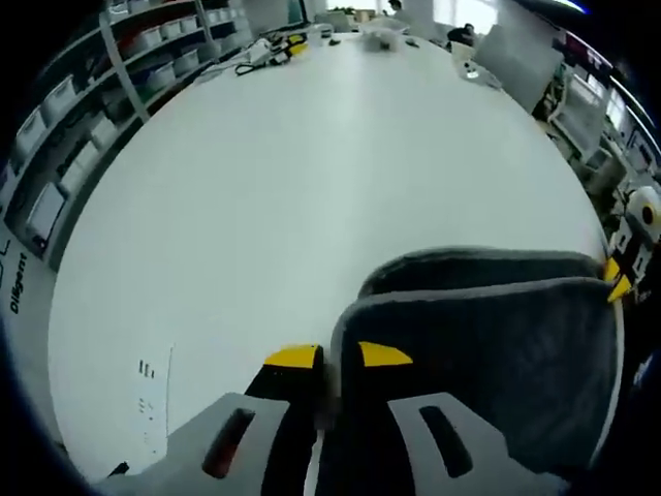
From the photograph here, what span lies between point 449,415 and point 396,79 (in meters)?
0.500

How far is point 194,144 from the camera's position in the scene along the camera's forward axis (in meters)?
0.285

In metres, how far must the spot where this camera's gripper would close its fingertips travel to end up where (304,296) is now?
0.037

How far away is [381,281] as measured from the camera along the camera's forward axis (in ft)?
0.429

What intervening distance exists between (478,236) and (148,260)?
0.337m

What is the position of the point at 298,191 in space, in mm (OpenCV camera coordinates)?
(-33, -53, 199)

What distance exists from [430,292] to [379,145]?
0.566 feet

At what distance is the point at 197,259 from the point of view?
0.574 ft

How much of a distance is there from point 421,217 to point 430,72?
0.475m

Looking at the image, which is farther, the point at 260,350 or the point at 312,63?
the point at 312,63

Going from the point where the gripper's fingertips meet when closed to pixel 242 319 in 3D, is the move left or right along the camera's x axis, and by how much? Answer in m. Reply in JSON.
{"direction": "left", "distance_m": 0.066}

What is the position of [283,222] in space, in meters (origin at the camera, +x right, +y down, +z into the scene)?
(-0.043, -0.022, 0.184)

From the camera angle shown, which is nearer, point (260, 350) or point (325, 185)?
point (260, 350)

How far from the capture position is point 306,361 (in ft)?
0.290

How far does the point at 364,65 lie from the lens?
0.395m

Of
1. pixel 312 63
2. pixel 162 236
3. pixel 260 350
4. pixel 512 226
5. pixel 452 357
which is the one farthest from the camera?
pixel 312 63

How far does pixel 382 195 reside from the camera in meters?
0.188

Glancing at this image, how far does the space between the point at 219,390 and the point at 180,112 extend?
2.212 ft

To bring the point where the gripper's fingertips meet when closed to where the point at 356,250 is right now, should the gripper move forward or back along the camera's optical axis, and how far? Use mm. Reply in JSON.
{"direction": "forward", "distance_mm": 41}

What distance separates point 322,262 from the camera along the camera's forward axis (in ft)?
0.534

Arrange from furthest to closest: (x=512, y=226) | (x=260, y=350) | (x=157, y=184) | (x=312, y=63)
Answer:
(x=312, y=63) → (x=157, y=184) → (x=512, y=226) → (x=260, y=350)

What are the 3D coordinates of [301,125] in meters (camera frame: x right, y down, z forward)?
(-0.044, -0.164, 0.259)

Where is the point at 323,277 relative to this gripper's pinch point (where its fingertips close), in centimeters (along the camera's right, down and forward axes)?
(-0.5, -2.9, 3.3)

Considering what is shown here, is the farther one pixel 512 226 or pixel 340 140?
pixel 340 140

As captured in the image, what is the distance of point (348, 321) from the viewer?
4.88 inches

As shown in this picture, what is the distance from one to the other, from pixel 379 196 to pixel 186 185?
0.239m

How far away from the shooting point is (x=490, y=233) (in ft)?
0.527
